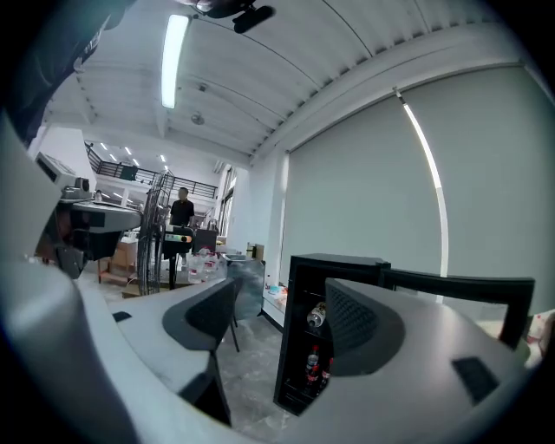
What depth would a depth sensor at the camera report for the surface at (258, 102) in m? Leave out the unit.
1.59
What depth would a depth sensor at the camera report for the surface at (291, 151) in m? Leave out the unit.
2.24
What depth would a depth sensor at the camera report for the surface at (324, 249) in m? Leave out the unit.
1.42
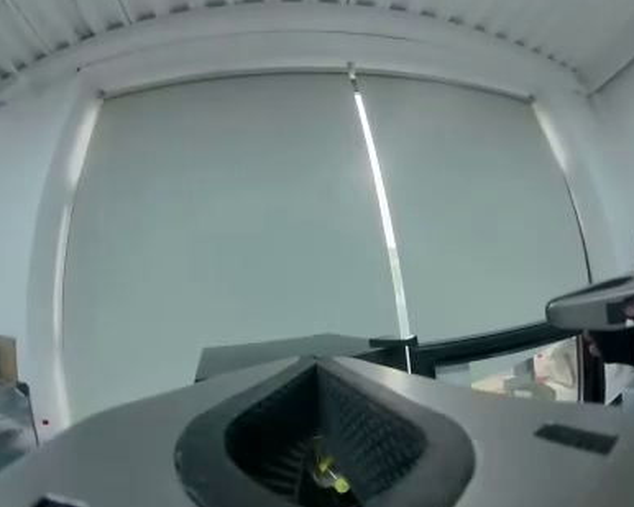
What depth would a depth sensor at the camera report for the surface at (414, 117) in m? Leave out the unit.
1.54
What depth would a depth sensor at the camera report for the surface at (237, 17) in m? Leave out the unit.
1.17
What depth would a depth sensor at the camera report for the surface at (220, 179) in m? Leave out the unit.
1.29
